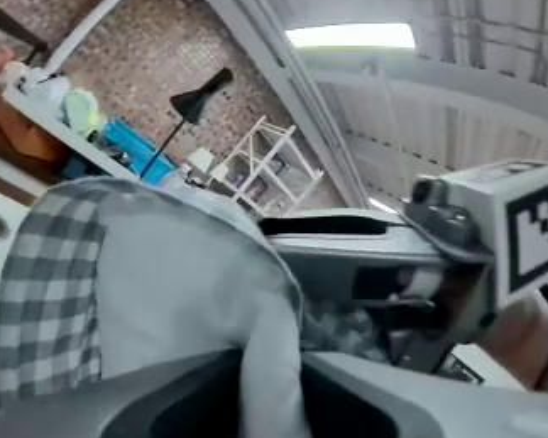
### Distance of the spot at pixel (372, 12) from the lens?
Approx. 1860 mm

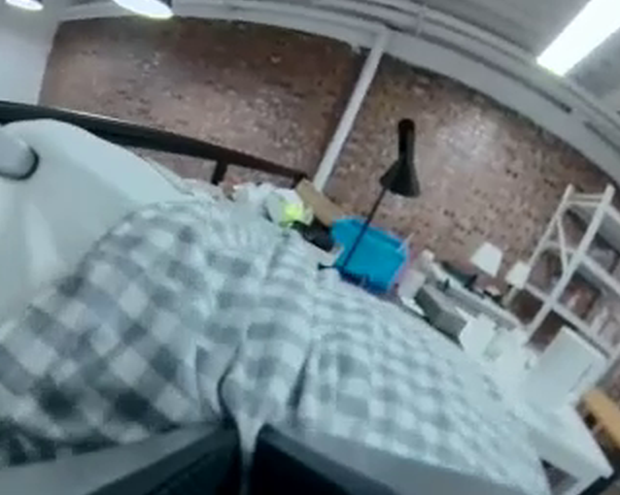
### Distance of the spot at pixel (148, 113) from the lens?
Approx. 3441 mm

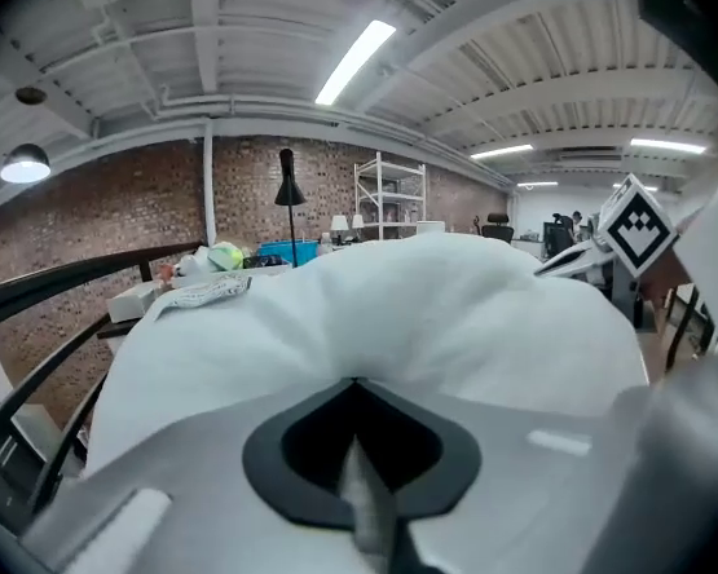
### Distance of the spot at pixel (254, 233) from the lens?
Approx. 2405 mm

